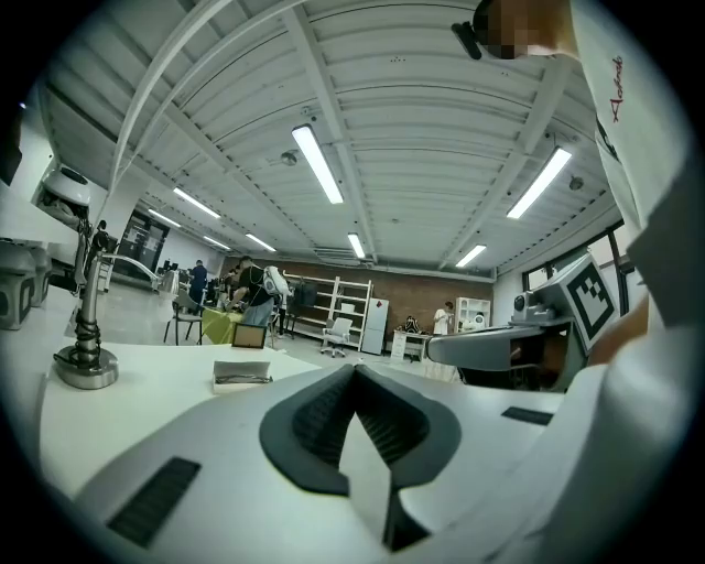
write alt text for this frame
Fisheye view from a gripper over a white table in a bright workshop, with people working in the background.

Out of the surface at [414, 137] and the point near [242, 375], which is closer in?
The point near [242, 375].

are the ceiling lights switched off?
No, the ceiling lights are on.

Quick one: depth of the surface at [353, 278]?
5.10 m.

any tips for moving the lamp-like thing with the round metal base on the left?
Hold it by the heavy round base and watch the cable wrapped around its stem so it doesn't snag or tip.

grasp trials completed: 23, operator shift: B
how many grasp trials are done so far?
23 grasp trials

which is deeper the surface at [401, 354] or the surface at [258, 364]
The surface at [401, 354].

